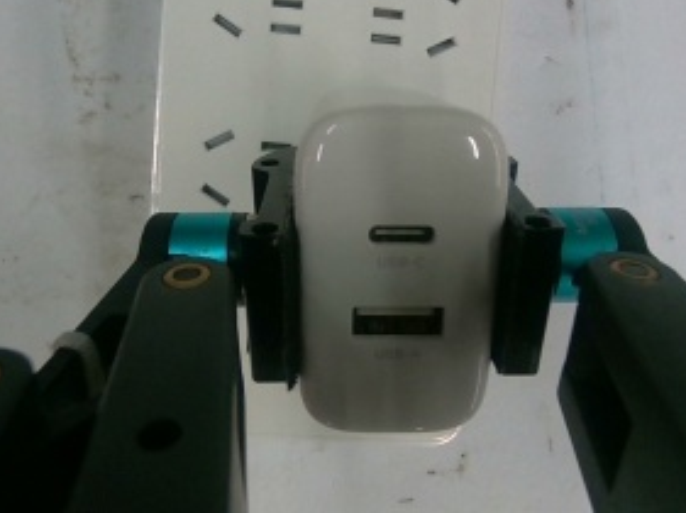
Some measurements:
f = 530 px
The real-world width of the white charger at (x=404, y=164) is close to 3.3 cm.
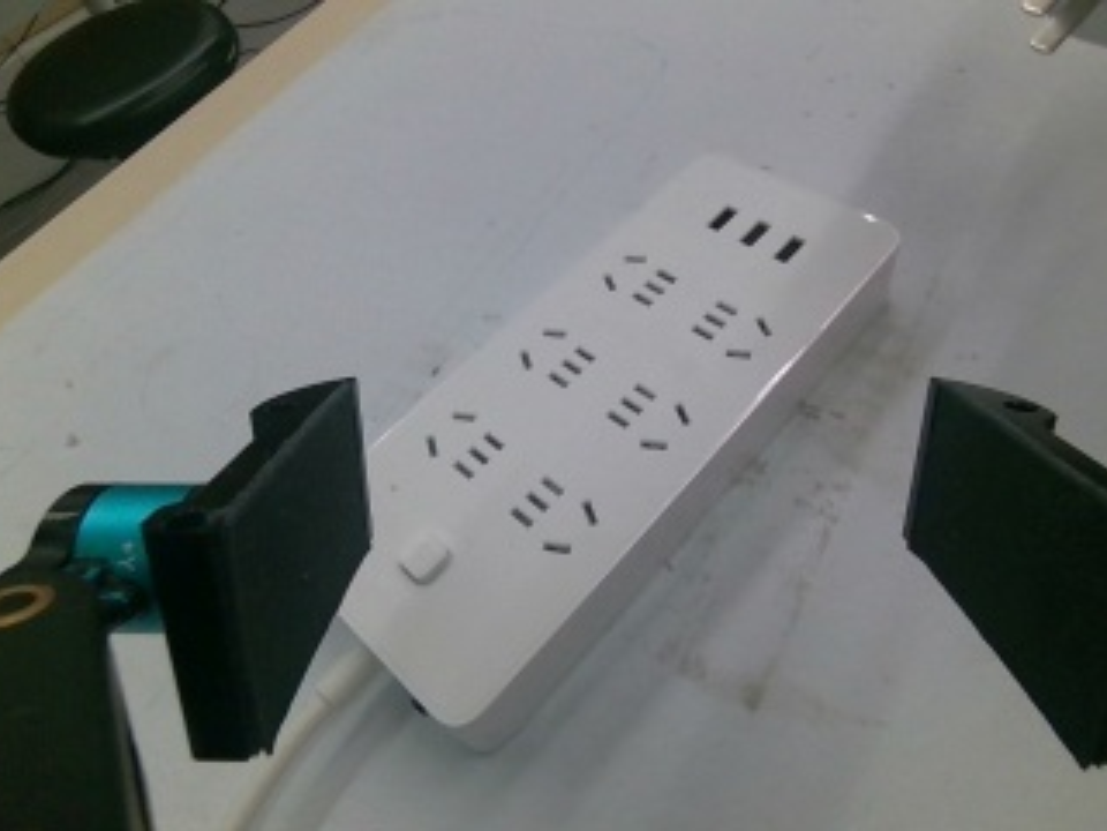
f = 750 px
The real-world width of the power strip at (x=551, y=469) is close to 8.8 cm.
